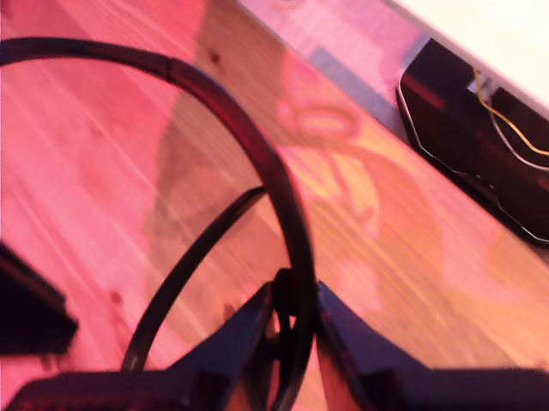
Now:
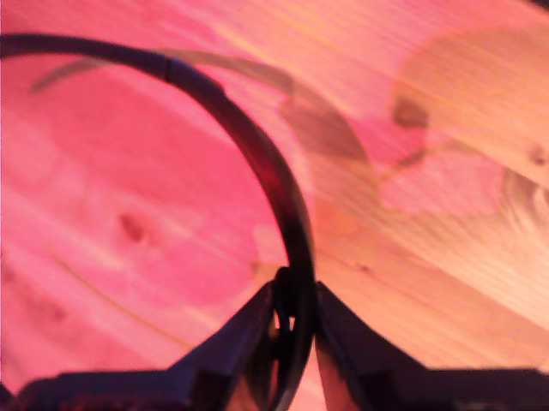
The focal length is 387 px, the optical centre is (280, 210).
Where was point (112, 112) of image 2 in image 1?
[275, 253]
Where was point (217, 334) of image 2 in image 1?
on the gripper
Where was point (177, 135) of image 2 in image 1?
hidden
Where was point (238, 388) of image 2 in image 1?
on the gripper
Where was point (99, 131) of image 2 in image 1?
[261, 261]
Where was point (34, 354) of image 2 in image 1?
hidden
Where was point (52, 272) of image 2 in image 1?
[178, 342]
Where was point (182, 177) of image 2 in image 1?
hidden
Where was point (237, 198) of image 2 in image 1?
hidden
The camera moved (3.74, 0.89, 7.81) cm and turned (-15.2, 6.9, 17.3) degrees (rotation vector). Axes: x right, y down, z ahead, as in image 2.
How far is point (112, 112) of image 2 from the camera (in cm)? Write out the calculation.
In image 1: (275, 253)
Lens distortion: small
Corrected for the turn = (275, 253) rotated by (15.2, -6.9, -17.3) degrees = (226, 158)
Disparity in x = 226 − 112 = 114 px
Pixels from centre = 226 − 280 = -54 px
Depth = (focal length × move right − pixels from centre × move ahead) ÷ disparity = (387 × 3.74 − (-54) × 7.81) ÷ 114 = (1447.38 − (-421.74)) ÷ 114 = 1869.12 ÷ 114 = 16.4 cm
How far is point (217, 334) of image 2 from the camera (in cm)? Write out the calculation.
In image 1: it moves with the camera, so can't triangulate
Depth ≈ 9.6 cm
